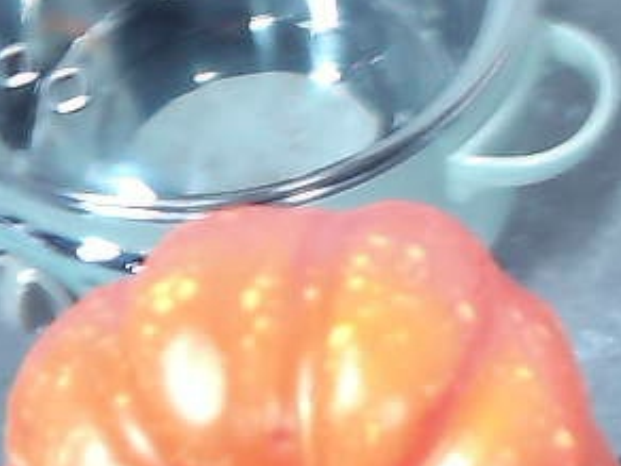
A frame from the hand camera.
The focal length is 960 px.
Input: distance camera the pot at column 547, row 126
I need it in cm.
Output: 48.8
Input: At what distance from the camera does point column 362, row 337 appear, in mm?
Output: 98
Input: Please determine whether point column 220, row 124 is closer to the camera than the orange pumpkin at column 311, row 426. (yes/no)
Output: No
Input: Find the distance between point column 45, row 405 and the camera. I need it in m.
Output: 0.101
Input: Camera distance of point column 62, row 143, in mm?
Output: 424
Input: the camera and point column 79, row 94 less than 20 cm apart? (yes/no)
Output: No
